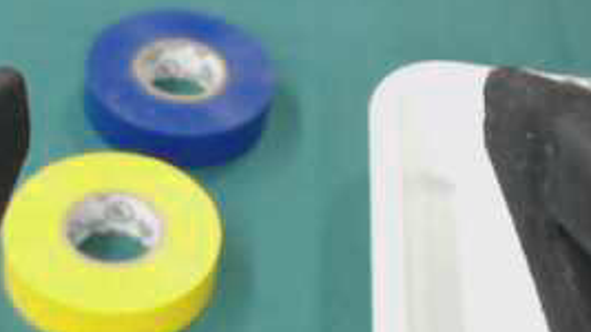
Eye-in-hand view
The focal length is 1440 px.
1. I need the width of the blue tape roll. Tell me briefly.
Best guess: 0.069 meters.
